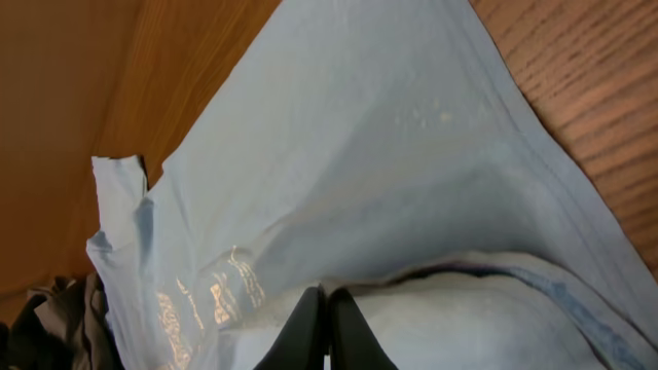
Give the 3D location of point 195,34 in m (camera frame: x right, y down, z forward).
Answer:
(-0.128, -0.147, 0.327)

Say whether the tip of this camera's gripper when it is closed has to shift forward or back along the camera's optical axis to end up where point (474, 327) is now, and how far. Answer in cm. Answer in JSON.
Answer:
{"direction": "forward", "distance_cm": 7.6}

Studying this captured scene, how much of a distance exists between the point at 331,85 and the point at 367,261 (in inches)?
4.82

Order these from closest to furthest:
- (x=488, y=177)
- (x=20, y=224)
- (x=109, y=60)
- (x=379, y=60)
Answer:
(x=488, y=177)
(x=379, y=60)
(x=109, y=60)
(x=20, y=224)

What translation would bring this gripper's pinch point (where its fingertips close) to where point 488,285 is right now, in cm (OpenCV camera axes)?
(8.6, 1.9, 7.9)

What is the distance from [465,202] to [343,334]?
0.447 ft

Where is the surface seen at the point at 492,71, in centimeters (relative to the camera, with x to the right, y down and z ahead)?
(8.3, -5.6, 16.6)

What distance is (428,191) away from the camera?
19.3 centimetres

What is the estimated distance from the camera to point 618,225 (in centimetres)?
14.1

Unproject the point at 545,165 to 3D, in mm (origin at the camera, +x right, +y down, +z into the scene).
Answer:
(102, -8, 154)

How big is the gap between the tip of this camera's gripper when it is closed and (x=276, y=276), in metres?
0.20

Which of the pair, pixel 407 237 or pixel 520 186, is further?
pixel 407 237

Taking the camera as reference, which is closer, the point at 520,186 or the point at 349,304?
the point at 349,304

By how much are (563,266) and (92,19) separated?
0.50m

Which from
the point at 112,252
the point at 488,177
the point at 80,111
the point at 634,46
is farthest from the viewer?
the point at 112,252

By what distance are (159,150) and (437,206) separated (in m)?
0.34

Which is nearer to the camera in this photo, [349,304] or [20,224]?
[349,304]

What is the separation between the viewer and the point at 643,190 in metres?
0.14

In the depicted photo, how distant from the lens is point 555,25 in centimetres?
14.8

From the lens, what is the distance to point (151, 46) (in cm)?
38.7

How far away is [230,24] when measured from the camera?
0.29m

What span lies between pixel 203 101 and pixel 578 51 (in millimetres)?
300

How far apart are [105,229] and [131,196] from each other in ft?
0.45

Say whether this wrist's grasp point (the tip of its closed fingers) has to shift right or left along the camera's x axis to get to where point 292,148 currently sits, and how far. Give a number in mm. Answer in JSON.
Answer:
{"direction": "left", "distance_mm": 26}

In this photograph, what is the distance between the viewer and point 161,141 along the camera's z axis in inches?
15.55

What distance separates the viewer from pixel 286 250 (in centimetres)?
27.5

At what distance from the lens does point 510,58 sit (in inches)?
6.31
